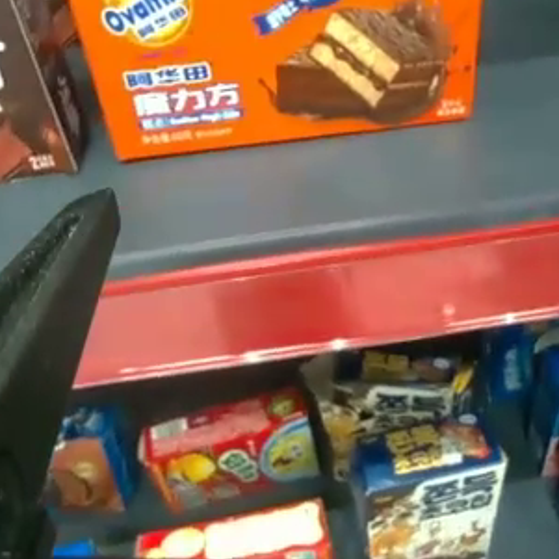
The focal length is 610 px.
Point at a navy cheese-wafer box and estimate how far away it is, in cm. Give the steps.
Position in the image: (428, 467)
Edge pixels: (355, 492), (502, 487)
Apparent size = √((502 - 355)² + (492 - 487)²) = 147 px
Physical size ≈ 11.3 cm
Depth = focal length · physical size / apparent size = 610 · 11.3 / 147 = 46.9 cm
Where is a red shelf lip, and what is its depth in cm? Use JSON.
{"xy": [262, 309], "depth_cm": 23.7}
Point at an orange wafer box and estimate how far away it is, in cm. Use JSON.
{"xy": [279, 21], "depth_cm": 26.0}
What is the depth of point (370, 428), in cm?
53.3
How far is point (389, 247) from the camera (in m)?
0.23
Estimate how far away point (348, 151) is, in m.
0.29
